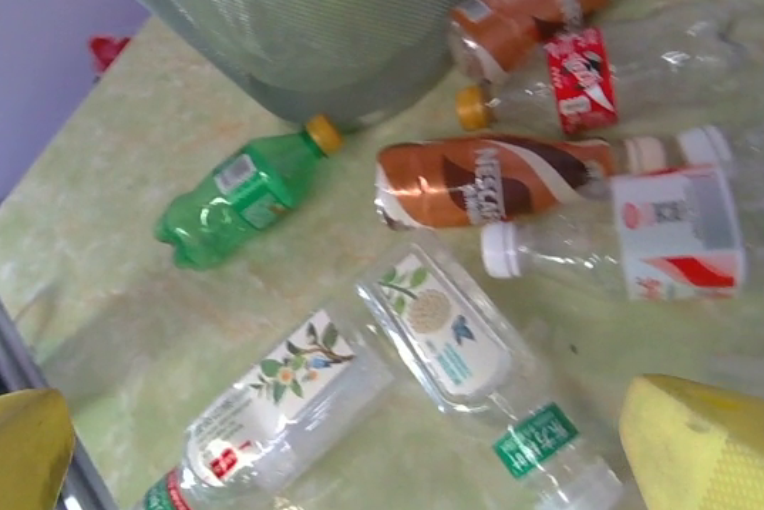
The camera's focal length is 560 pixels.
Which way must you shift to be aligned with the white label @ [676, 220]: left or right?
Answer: Right, no doubt.
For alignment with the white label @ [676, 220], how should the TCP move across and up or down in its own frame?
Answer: It's 16.0 centimetres right and 4.9 centimetres down in the gripper's frame.
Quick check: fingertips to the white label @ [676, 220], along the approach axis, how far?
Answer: 16.1 centimetres forward.
